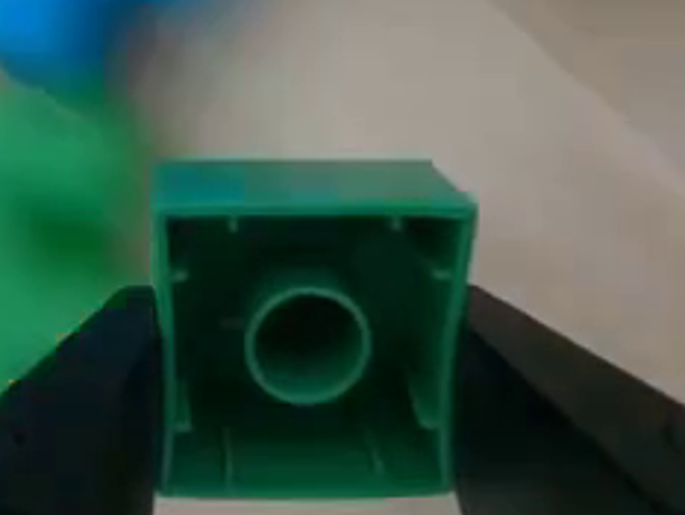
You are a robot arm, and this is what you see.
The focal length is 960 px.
Question: The spot at column 565, row 54 vs the green brick @ column 313, row 328: is the first one nearer the camera?
Answer: Nope.

Question: Looking at this photo, is the spot at column 177, row 154 farther from the camera than the spot at column 227, row 366?
Answer: Yep.

Question: Can you tell how far the spot at column 662, row 269 is from the camera?
Answer: Approximately 6.2 inches.

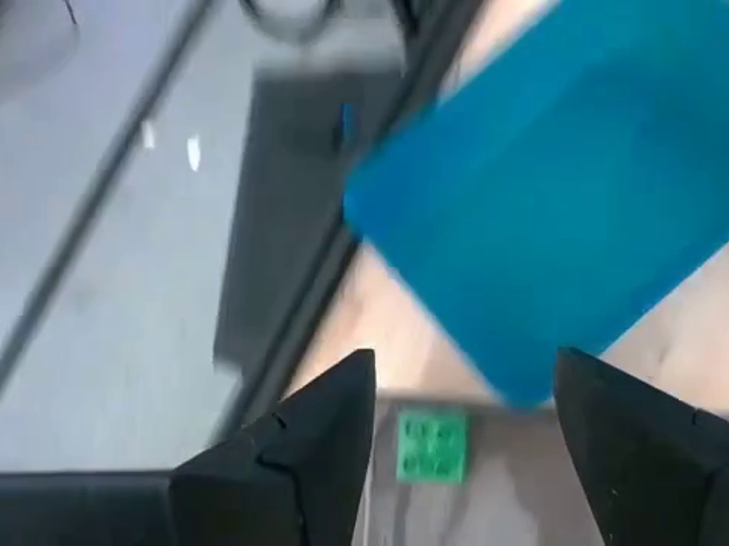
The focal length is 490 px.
Question: The spot at column 653, row 141 vs the spot at column 119, row 141: is the first one nearer the camera?
Answer: Yep.

Question: Looking at this photo, is the green brick @ column 430, row 445 farther from the camera than the spot at column 97, row 197?
Answer: Nope.

Question: Can you tell how far the spot at column 254, row 317 is from the camera?
Answer: Approximately 11.4 inches.

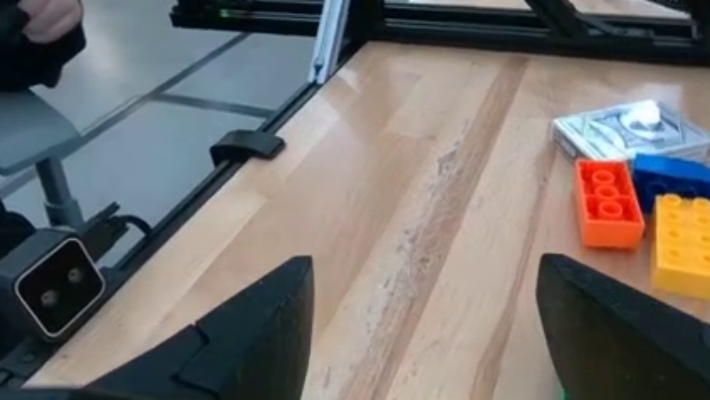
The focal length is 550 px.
Question: The spot at column 616, row 7 vs the spot at column 281, row 399: is the first one nearer the camera?
Answer: Nope.

Question: Looking at this photo, is the spot at column 401, row 192 farther from the camera than the spot at column 630, row 204?
Answer: Yep.

Question: Can you tell how far the spot at column 200, row 69 is from the camera?
Answer: Approximately 102.7 inches.

